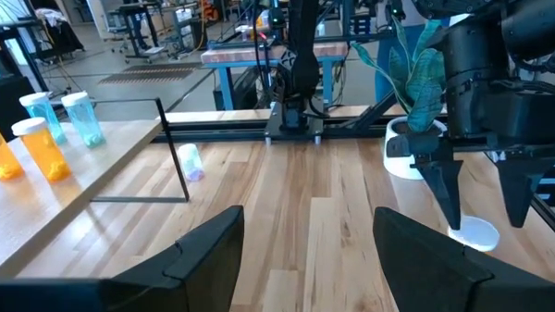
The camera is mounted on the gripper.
If the orange vial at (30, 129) stays put, must the gripper move to the right to align with it?
Nope

Would the gripper fingertips overshoot the orange vial given a forward move of 400 mm?
Yep

hand right of the bottle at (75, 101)?
Yep

